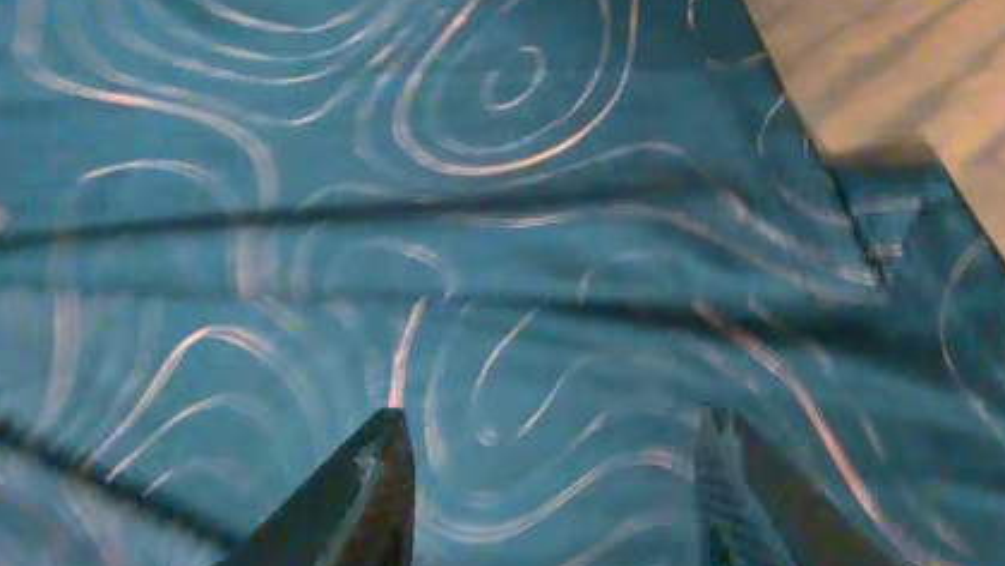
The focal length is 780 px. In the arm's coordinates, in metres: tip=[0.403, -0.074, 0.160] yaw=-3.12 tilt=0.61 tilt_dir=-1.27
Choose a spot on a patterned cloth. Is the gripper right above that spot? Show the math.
Patterned cloth: at (298, 140)
Going straight down, the gripper lands at: (649, 364)
Offset right in the image ~ -0.130 m
Offset up in the image ~ 0.081 m
Image right, in the arm's axes = (cos(yaw), sin(yaw)) = (cos(-3.12), sin(-3.12)) = (-1.000, -0.022)
Image up, in the arm's axes = (-sin(yaw), cos(yaw)) = (0.022, -1.000)
Move = offset right * image right + offset up * image up = -0.130 * (-1.000, -0.022) + 0.081 * (0.022, -1.000) = (0.132, -0.078) m
New position = tip + move = (0.403, -0.074) + (0.132, -0.078) = (0.535, -0.152) m
Length of the move = sqrt(0.132**2 + (-0.078)**2) = 0.153 m
Lined up (within 0.02 m)? 0.153 >= 0.02, so no
